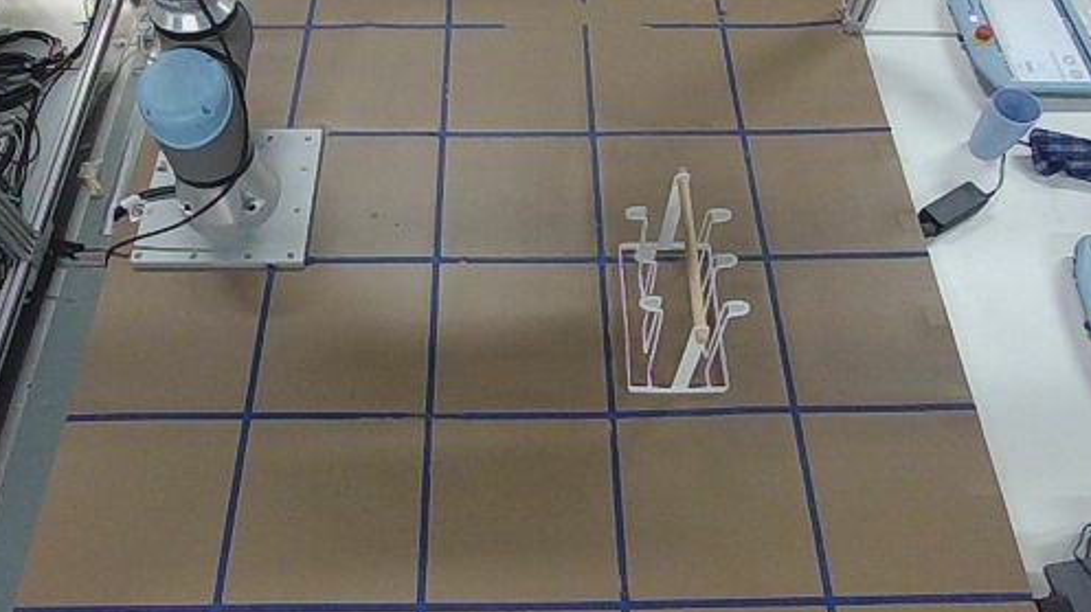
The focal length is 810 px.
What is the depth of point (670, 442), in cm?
104.4
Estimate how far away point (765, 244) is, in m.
1.189
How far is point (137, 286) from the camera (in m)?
1.158
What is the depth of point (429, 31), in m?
1.412
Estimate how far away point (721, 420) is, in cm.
105.5
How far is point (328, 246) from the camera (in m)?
1.195
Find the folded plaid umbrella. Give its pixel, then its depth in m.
(1059, 154), 1.326 m
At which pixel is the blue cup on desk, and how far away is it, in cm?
(1010, 112), 130.9 cm
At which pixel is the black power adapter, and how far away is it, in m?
(936, 218), 1.284 m
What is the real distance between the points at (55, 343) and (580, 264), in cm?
150.1
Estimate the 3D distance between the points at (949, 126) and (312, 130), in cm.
107.9
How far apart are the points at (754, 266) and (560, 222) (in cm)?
28.9
